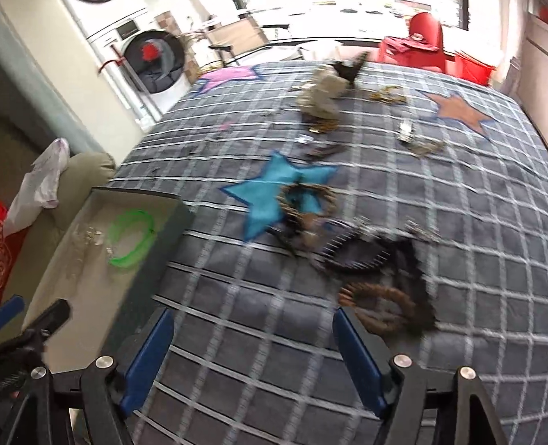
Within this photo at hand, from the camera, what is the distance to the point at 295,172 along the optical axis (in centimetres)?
28.2

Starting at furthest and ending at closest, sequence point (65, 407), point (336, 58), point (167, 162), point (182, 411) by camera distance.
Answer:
point (336, 58)
point (167, 162)
point (182, 411)
point (65, 407)

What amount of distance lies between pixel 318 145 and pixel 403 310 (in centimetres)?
21.4

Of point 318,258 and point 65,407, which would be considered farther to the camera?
point 318,258

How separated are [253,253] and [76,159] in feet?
2.291

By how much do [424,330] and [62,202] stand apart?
769 millimetres

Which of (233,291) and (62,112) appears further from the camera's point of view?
(62,112)

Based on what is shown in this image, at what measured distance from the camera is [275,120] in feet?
1.156

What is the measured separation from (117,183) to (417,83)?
0.569 meters

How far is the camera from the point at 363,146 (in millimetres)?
285

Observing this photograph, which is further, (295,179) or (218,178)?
(218,178)

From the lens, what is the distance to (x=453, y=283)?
6.88 inches

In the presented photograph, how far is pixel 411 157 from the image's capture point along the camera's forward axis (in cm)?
26.1

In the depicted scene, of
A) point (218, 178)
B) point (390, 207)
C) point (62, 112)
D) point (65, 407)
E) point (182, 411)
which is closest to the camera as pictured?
point (65, 407)

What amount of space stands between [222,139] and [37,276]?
1.992ft

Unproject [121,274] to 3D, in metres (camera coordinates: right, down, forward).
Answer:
(-0.177, 0.058, 0.250)

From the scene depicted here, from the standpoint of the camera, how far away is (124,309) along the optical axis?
19.7 centimetres

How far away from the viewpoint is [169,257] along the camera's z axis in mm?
248

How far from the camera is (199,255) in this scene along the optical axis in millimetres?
246

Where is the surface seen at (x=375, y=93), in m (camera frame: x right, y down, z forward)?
(0.166, -0.210, 0.347)

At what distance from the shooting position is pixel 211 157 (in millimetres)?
333

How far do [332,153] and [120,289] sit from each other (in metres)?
0.292

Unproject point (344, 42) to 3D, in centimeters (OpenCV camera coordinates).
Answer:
(58.4, -142.8, 156.2)
